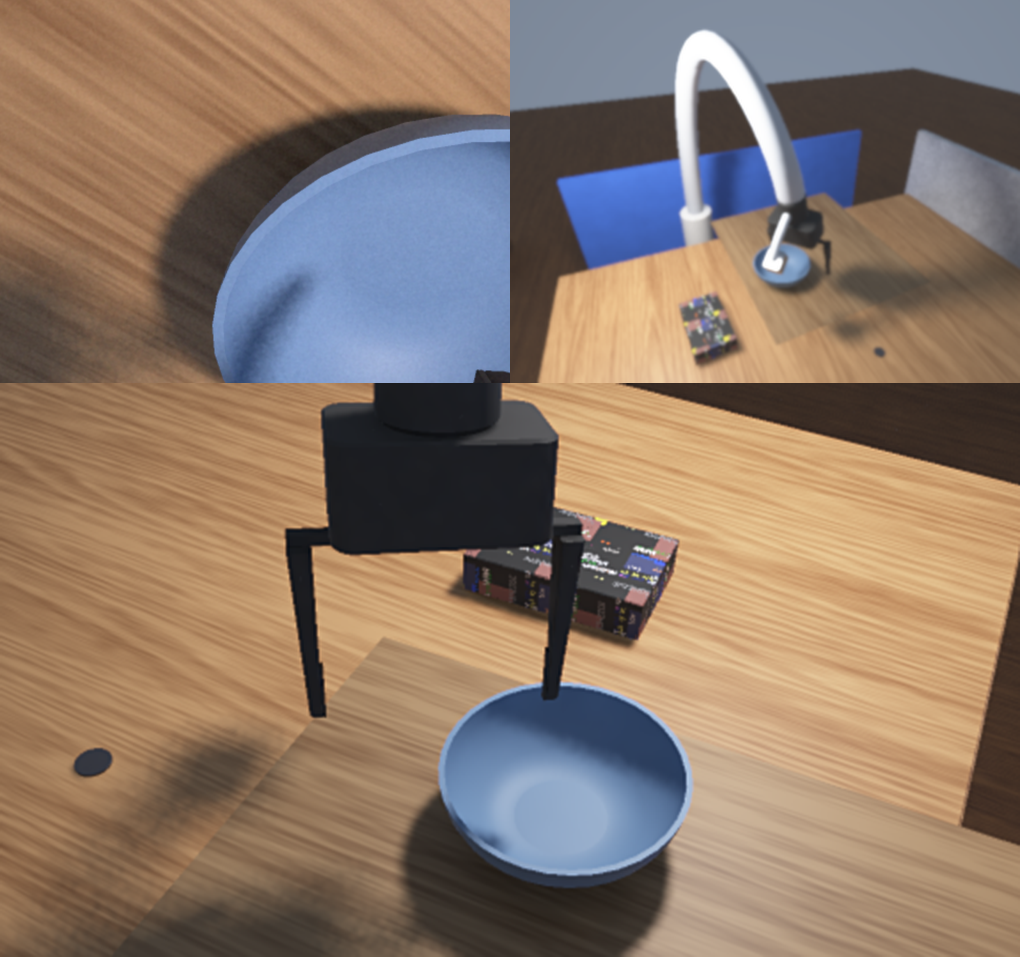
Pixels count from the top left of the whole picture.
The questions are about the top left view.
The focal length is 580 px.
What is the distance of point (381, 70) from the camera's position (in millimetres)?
166

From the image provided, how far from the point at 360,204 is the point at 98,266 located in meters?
0.095

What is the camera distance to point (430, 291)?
8.12 inches

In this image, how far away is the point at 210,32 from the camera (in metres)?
0.160

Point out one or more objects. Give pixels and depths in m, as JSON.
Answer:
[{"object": "bowl", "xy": [450, 284], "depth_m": 0.204}]

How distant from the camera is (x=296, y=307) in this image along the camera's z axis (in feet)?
0.665

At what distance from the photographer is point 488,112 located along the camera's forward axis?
0.173 m

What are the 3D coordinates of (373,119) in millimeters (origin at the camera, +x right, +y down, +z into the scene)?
(35, -21, 175)

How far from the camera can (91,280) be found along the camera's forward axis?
0.211 metres

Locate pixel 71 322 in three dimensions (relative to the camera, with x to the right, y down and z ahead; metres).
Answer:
(-0.071, 0.051, 0.223)

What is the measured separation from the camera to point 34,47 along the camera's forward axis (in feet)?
0.534

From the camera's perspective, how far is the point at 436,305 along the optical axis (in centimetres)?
21.0
